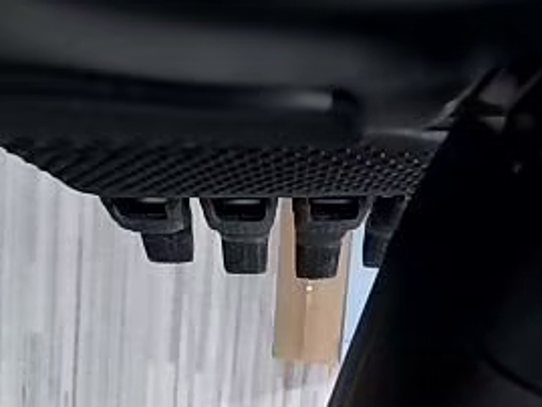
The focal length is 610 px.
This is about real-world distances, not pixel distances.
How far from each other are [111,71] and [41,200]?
0.90 m

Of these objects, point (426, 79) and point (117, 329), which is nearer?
point (426, 79)

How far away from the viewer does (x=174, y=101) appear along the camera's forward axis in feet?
0.22

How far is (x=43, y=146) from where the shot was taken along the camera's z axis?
8.0 centimetres

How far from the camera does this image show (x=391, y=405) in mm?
64

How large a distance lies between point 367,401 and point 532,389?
0.02m

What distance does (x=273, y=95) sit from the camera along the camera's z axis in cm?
6.4

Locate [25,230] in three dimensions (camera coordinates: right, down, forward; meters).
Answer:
(-0.345, 0.041, 0.879)

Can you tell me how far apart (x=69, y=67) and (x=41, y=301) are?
911mm

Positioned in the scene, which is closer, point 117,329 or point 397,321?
point 397,321

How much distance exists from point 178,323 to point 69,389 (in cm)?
33.5

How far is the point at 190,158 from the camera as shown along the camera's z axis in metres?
0.09

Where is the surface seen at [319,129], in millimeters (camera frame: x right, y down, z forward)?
(5, -8, 68)

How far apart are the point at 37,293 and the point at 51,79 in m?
0.90

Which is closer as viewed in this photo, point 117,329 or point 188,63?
point 188,63

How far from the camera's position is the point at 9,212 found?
2.797ft

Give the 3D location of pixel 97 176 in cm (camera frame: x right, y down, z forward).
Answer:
(-2.6, -0.4, 9.7)

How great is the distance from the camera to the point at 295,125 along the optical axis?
0.07 m

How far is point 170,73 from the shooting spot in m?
0.06

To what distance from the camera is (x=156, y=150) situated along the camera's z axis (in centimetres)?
8.6
